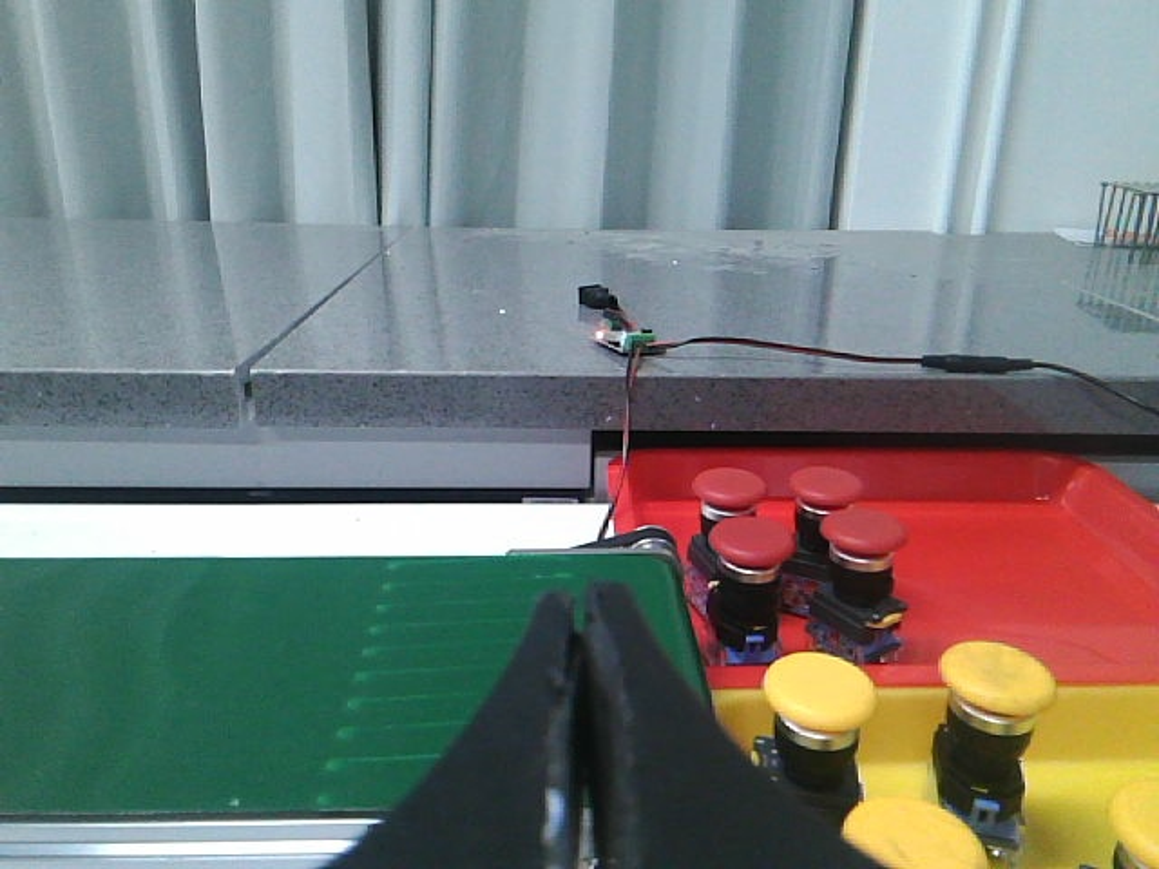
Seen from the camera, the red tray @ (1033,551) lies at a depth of 21.5 inches.
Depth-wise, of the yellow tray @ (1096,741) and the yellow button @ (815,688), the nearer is the yellow button.
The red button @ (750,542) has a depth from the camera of 15.6 inches.
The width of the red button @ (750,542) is 1.4 inches.
